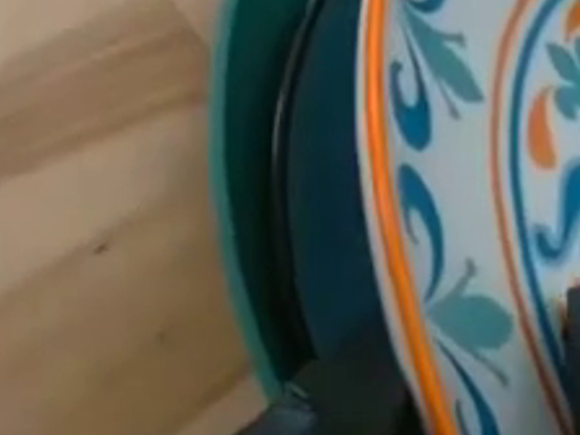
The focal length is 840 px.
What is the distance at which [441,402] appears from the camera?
0.088 m

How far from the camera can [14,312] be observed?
18.0 centimetres

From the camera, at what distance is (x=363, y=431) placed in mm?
68

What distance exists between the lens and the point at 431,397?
0.088m

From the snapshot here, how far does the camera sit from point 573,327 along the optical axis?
0.308 ft

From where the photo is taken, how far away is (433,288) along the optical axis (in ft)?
0.320

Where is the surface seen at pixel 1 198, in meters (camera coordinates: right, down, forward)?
(-0.059, -0.004, 0.185)

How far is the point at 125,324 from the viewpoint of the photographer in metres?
0.181

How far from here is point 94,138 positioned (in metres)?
0.190

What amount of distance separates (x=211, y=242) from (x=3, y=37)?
65 mm

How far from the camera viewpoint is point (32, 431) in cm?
17.4

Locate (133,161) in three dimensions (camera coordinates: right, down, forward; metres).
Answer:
(-0.033, -0.012, 0.190)

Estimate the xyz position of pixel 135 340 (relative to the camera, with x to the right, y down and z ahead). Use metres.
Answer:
(-0.030, 0.025, 0.180)
